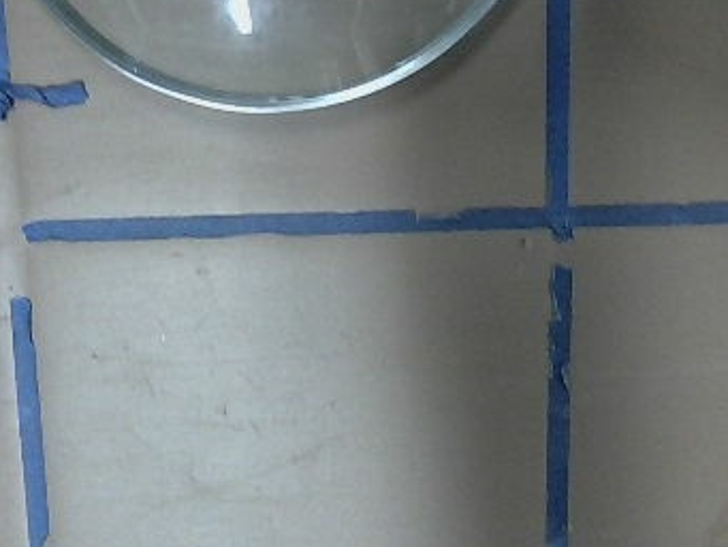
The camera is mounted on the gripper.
the surface at x=554, y=501 z distance from camera (centimetres): 46.2
measured depth of the surface at x=466, y=428 (centimetres): 45.3
the surface at x=5, y=522 / the surface at x=109, y=129 distance (centimetres): 19.1
the surface at x=120, y=223 observed depth (centimetres): 42.8
the surface at x=5, y=522 depth value (centimetres): 45.9
